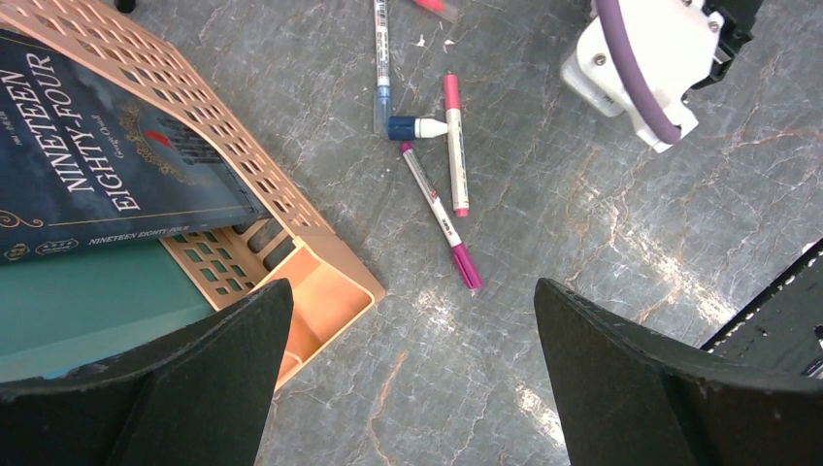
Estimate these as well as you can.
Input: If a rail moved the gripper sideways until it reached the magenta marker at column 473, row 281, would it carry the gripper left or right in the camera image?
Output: right
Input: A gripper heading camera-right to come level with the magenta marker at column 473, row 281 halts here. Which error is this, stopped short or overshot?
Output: stopped short
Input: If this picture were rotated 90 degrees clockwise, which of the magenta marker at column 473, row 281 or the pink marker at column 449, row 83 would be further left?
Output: the magenta marker
